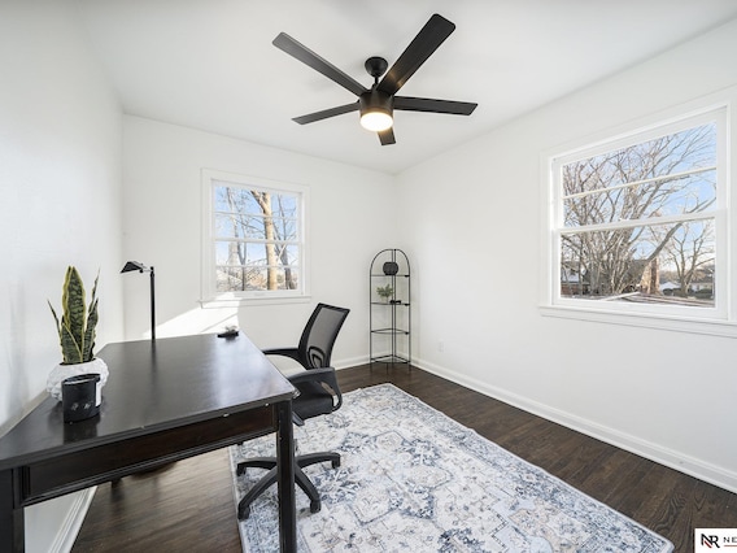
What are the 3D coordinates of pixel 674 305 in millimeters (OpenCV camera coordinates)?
(2067, 198, 2032)

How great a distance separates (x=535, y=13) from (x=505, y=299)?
2158mm

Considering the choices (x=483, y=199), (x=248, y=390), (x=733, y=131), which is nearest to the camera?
(x=248, y=390)

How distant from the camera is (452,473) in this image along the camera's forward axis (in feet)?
6.23

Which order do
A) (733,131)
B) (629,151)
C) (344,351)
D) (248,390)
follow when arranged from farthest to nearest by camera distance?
(344,351), (629,151), (733,131), (248,390)

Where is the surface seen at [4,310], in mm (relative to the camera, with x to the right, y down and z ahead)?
(-1197, 114, 1032)

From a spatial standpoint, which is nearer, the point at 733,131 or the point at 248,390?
the point at 248,390

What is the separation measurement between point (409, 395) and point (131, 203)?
319 cm

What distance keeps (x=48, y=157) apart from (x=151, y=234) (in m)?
1.72

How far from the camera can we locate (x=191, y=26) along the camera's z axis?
5.92 ft

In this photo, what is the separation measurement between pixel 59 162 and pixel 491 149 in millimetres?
3227

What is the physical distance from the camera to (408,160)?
3906 mm

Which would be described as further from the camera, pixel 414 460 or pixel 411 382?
pixel 411 382

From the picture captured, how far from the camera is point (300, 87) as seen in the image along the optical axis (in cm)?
236

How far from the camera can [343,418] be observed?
2580 mm

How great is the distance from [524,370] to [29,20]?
3675 mm

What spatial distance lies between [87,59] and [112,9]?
353 mm

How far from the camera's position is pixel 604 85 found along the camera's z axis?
88.9 inches

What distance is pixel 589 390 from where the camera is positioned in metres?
2.34

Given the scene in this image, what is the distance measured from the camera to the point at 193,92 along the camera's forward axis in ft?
8.14

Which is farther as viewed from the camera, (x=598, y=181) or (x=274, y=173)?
(x=274, y=173)

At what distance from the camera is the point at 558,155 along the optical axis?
255 centimetres

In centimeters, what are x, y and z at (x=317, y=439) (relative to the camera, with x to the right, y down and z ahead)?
(-37, 120, 227)
